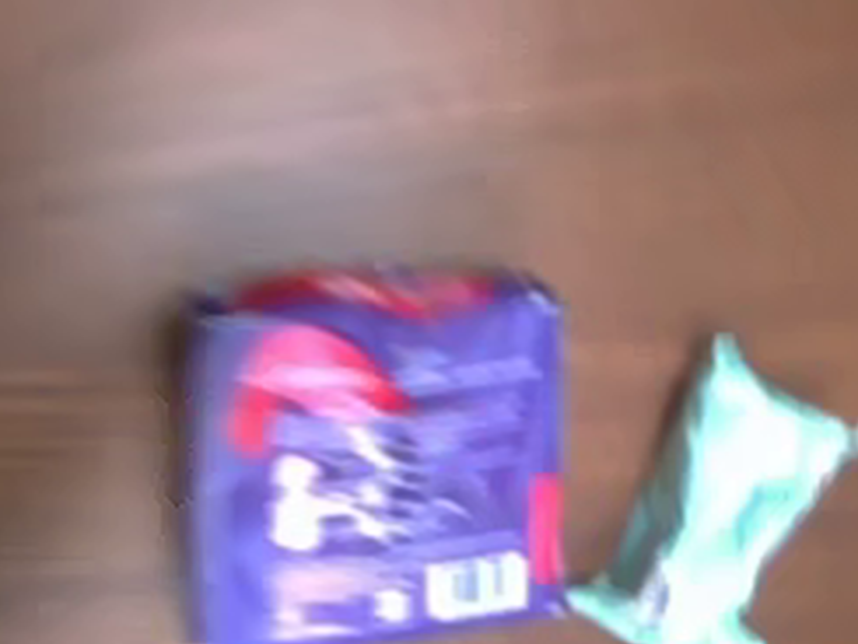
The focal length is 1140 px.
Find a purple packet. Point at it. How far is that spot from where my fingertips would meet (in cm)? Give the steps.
Where the fingertips would meet: at (480, 612), depth ≈ 9.5 cm
Purple packet: at (372, 376), depth ≈ 37.3 cm
Ahead = object depth − fingertip depth = 37.3 − 9.5 = 27.8 cm
Right of the fingertips ≈ -3.8 cm
Down from the fingertips ≈ 2.0 cm
Total distance = √(ahead² + right² + down²) = √(27.8² + (-3.8)² + 2.0²) = 28.1 cm
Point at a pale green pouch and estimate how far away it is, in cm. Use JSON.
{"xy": [754, 453], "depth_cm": 46.2}
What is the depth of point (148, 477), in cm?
40.8
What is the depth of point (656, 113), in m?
0.48
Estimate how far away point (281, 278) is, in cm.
42.4
